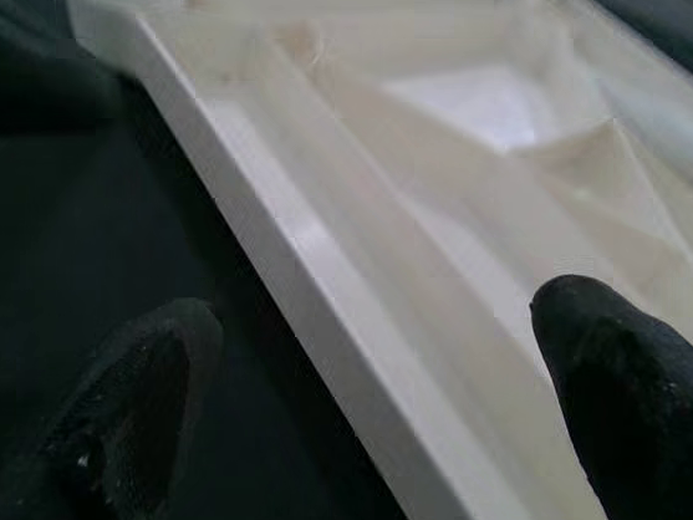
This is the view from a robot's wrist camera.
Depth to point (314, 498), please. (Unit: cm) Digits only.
15.2
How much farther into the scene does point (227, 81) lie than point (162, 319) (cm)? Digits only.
16.9
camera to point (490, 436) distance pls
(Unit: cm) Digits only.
17.1
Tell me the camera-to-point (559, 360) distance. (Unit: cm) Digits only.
8.9
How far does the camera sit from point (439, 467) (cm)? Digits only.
13.5
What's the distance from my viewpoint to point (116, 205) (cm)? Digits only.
19.7
